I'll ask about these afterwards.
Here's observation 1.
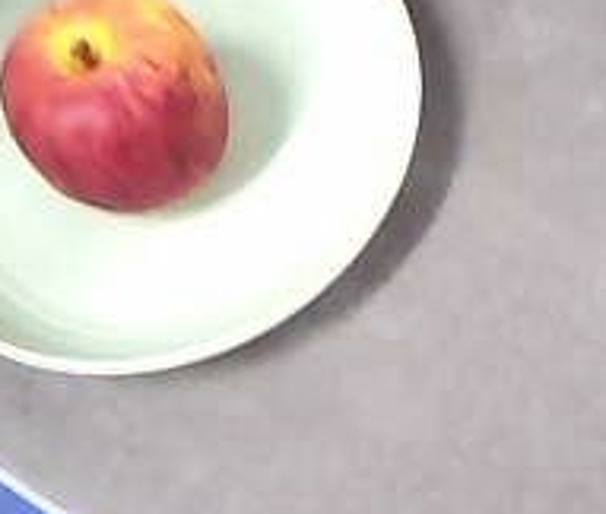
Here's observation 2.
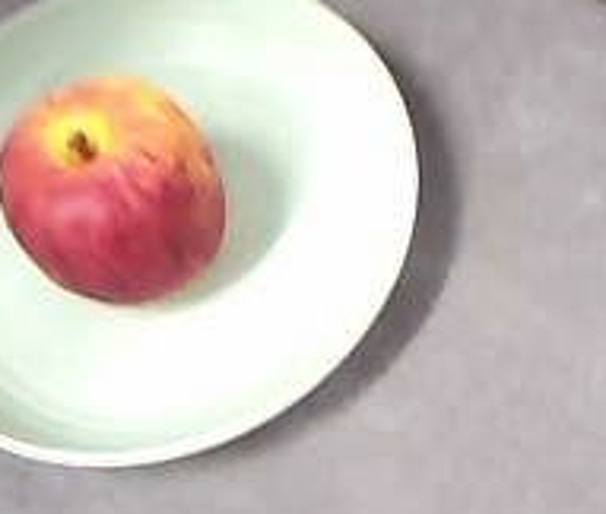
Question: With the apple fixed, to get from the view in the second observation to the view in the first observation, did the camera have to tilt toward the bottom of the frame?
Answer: yes

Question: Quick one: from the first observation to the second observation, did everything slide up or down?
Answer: down

